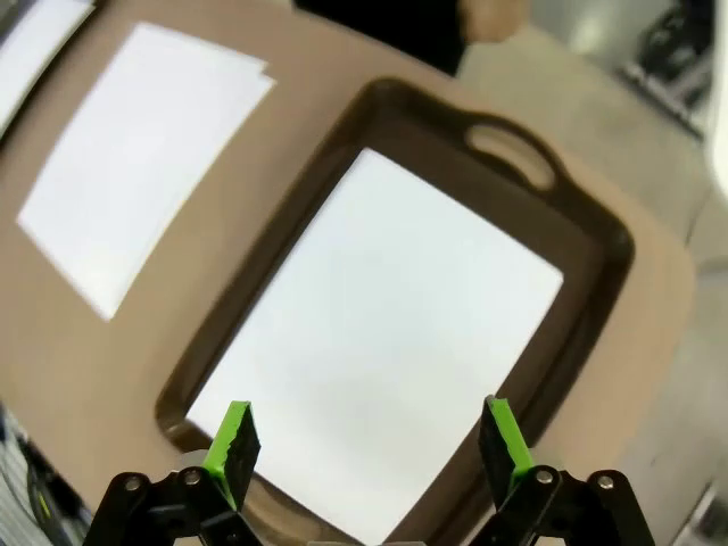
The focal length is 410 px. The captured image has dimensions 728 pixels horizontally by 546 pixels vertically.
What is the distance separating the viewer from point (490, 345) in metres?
0.33

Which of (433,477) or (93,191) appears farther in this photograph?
(93,191)

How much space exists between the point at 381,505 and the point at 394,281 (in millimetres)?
194

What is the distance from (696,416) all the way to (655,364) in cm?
132.9

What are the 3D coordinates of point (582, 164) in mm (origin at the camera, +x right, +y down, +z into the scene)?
(213, -120, 348)

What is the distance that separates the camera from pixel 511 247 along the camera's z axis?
1.107 feet

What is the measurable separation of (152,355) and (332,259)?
0.19m

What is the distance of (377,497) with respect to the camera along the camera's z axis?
31.8cm

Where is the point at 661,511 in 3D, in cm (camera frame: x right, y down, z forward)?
(114.2, 86.6, 109.4)

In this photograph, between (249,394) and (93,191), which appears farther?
(93,191)

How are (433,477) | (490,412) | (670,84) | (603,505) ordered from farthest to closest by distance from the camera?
1. (670,84)
2. (433,477)
3. (490,412)
4. (603,505)

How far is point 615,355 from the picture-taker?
0.34 metres

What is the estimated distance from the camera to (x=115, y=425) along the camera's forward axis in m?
0.34

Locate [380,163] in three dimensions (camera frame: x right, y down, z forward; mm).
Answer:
(13, -109, 349)

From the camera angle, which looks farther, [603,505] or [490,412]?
[490,412]

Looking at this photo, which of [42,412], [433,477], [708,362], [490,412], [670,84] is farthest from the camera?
[670,84]

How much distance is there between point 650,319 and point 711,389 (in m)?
1.38

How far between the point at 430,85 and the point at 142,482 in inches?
15.25

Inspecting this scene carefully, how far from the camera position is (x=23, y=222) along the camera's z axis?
0.37 metres

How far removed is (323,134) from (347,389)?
0.753 feet

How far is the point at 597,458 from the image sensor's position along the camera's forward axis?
12.70 inches

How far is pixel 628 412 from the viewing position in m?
0.33

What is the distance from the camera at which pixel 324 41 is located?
1.219 feet
